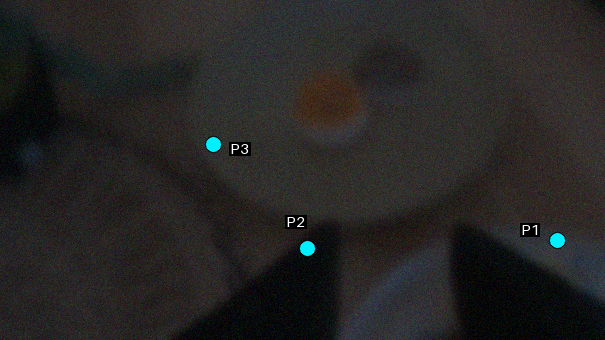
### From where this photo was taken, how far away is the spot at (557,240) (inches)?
approximately 9.3 inches

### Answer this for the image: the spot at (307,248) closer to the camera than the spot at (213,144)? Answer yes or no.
yes

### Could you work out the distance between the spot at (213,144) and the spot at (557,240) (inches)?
approximately 7.8 inches

